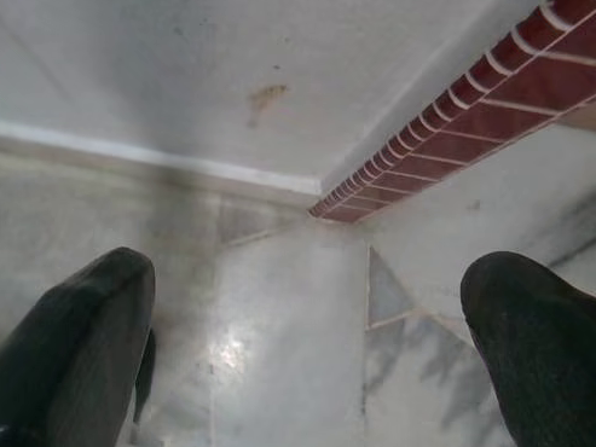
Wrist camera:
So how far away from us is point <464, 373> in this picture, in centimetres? Roughly 69.9 centimetres
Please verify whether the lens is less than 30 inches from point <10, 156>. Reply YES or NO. YES
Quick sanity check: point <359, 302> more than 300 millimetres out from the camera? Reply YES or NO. YES
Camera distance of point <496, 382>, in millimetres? Roughly 93 millimetres
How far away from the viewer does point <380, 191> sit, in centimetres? Roughly 50.1 centimetres
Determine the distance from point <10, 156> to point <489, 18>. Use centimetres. Roughly 61.2 centimetres
